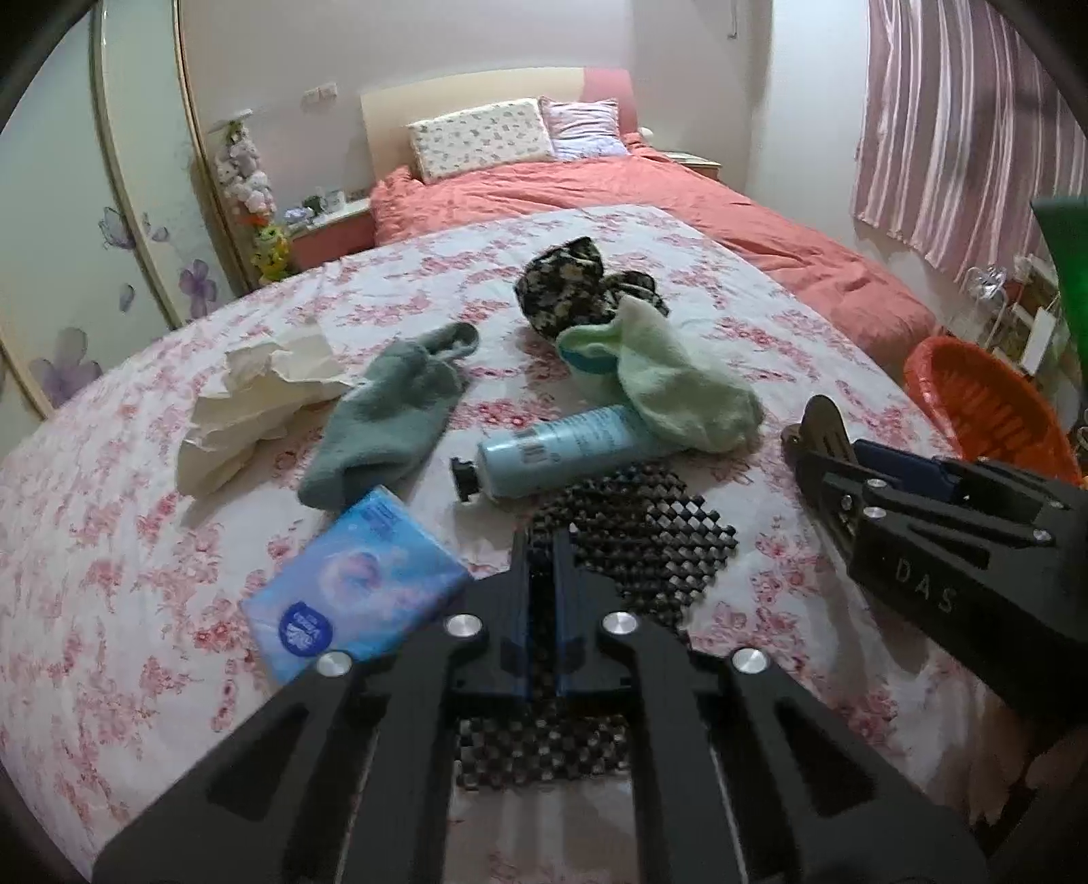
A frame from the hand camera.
Question: If the blue tube at 564,448 and the blue tissue packet at 354,584 swapped places, on which side of the blue tube at 564,448 would the blue tissue packet at 354,584 then be in the image, left or right?
Answer: right

Question: Would cropping away the left half of this picture keep the crumpled tissue at 258,402 in view?
Answer: no

Question: Tallying items from right to left across the image, does the pale green sock at 680,387 get tallied before the blue tissue packet at 354,584?
Answer: yes

Question: Would pulling the crumpled tissue at 258,402 to the right bring it closer to the centre of the photo?
Answer: yes

